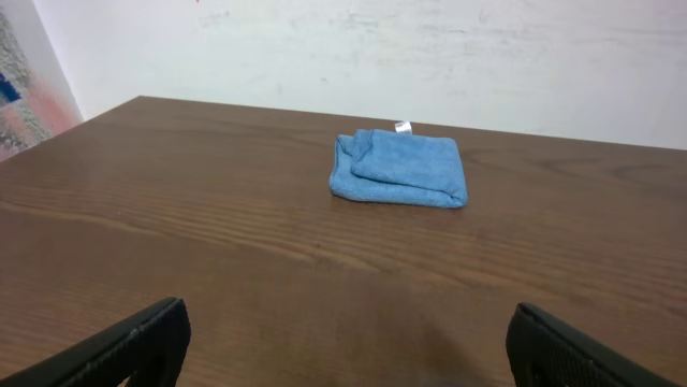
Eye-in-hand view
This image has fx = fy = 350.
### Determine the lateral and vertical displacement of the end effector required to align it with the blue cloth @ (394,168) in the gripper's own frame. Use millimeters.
You'd move 57 millimeters right and 83 millimeters down.

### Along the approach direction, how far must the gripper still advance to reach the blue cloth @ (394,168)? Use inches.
Roughly 13 inches.

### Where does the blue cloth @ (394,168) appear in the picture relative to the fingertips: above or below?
In the picture, the blue cloth @ (394,168) is above the fingertips.

